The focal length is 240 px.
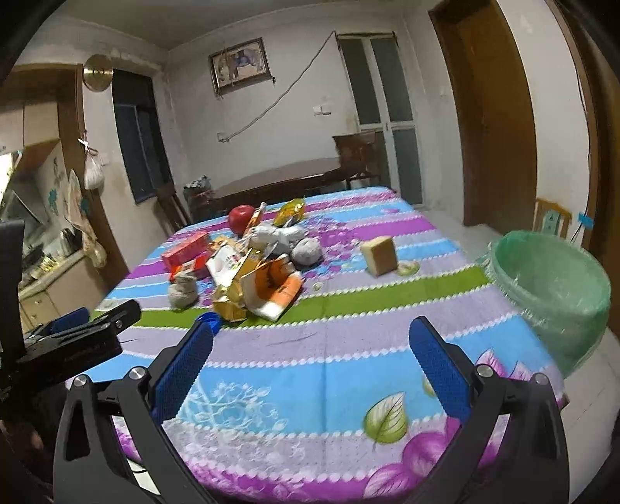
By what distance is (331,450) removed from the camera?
136 millimetres

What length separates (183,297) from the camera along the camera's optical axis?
1.134ft

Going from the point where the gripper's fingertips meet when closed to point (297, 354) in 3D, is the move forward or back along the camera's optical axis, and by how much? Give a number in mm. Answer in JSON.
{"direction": "forward", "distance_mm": 105}

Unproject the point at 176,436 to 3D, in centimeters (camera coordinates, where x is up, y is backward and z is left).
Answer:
(-17.1, -15.0, 12.8)

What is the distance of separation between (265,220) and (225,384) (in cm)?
52.1

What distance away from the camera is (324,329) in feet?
0.851

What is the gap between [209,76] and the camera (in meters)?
1.788

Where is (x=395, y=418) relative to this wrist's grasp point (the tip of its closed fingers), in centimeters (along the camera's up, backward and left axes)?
(-9.2, -1.9, -6.5)

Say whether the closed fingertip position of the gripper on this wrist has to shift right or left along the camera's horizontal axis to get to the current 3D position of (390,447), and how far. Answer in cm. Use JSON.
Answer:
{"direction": "right", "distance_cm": 5.7}

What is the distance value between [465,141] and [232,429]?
7.228ft

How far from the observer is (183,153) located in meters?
2.177

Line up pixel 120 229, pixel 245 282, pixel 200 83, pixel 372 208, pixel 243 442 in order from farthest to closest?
1. pixel 200 83
2. pixel 120 229
3. pixel 372 208
4. pixel 245 282
5. pixel 243 442

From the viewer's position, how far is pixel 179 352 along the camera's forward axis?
76 millimetres

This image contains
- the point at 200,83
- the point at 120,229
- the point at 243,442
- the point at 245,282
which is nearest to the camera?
the point at 243,442

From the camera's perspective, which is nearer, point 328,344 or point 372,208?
point 328,344

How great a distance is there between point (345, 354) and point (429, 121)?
8.475ft

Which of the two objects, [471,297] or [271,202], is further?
[271,202]

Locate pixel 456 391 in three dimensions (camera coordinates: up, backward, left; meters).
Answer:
(-0.046, -0.061, -0.049)

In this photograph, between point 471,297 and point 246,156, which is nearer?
point 471,297

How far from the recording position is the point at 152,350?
0.861 feet

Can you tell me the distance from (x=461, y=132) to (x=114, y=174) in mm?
2727

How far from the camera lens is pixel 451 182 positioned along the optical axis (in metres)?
1.957

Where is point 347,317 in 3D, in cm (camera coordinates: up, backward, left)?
(-7.1, -27.0, -4.1)

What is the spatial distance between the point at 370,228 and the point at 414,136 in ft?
7.334

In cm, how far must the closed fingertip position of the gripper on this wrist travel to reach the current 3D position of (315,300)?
18.3

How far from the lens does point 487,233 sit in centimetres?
165.7

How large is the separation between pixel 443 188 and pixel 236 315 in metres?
2.485
